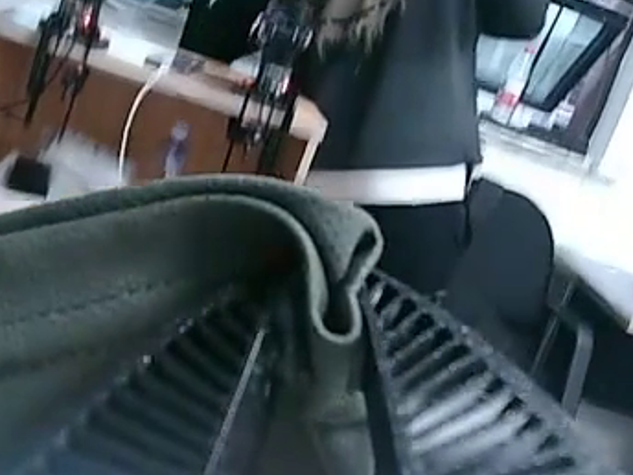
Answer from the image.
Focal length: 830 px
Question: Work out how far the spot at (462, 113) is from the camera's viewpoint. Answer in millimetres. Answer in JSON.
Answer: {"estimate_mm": 1508}

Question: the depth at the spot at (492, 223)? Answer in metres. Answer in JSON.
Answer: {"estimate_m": 2.159}

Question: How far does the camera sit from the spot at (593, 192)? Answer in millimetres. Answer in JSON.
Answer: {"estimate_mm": 2638}

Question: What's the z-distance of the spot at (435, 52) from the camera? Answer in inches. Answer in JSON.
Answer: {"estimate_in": 58.0}

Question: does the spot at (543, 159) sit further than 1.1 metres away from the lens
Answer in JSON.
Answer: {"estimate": true}

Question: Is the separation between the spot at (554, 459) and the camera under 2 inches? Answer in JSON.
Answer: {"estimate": false}

